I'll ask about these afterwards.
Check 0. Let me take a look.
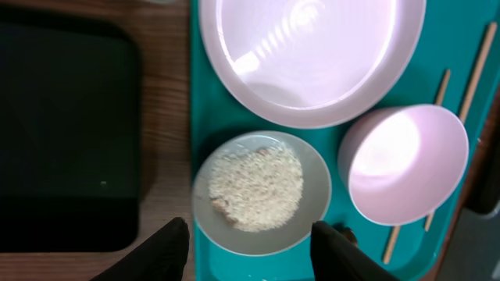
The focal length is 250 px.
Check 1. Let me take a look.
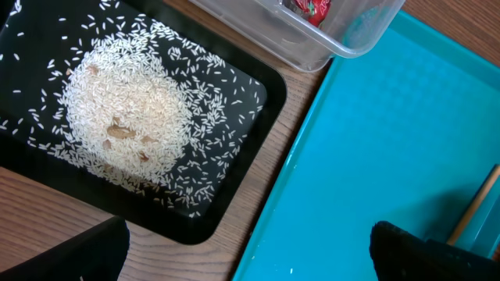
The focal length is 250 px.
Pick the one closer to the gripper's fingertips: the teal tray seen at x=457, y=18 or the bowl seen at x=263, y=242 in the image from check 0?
The bowl.
